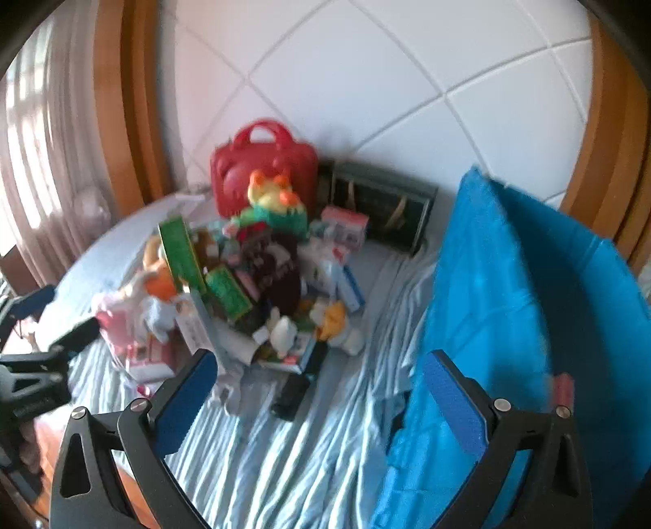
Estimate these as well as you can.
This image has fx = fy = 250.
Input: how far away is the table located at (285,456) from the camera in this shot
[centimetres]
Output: Estimated at 28.7 cm.
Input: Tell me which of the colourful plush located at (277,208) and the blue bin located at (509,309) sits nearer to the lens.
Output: Closer: the blue bin
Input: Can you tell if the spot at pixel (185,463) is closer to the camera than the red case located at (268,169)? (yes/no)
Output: yes
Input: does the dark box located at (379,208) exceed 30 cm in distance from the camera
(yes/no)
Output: yes
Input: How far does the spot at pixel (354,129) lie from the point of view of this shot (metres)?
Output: 0.623 m.
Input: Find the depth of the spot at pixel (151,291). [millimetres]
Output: Looks like 337 mm.
